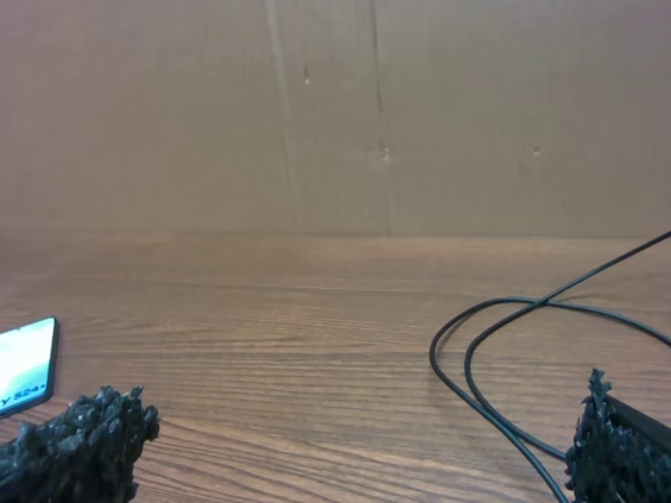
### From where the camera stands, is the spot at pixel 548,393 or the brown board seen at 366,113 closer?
spot at pixel 548,393

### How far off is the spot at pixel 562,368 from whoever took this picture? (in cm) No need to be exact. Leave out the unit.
36

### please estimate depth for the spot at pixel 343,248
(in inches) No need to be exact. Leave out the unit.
25

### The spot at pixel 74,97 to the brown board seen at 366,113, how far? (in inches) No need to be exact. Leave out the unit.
20

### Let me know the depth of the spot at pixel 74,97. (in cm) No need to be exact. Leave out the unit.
76

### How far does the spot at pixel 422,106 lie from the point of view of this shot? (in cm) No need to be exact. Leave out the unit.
58

